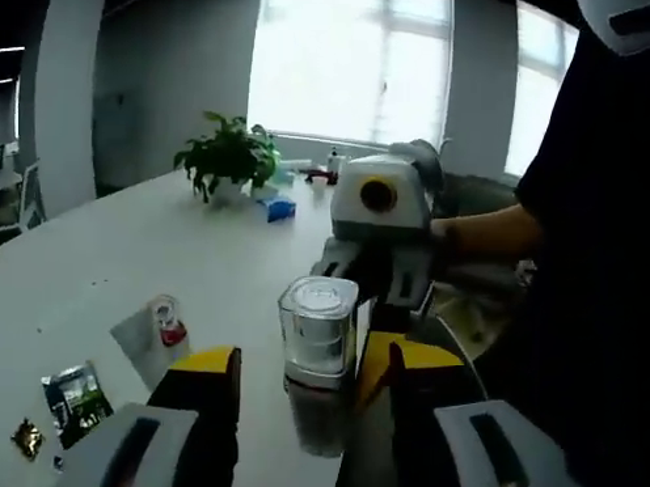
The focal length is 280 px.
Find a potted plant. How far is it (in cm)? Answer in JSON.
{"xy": [235, 156], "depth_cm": 97.0}
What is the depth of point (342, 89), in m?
2.26
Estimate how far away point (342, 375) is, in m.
0.10
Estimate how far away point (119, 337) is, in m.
0.21
